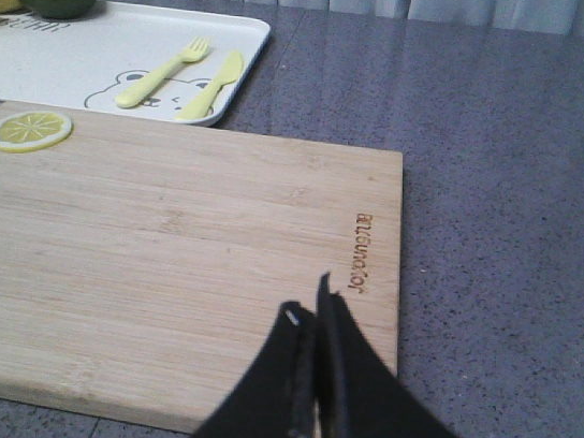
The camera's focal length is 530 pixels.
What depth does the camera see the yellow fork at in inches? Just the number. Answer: 20.2
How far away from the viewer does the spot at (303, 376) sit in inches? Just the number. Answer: 3.3
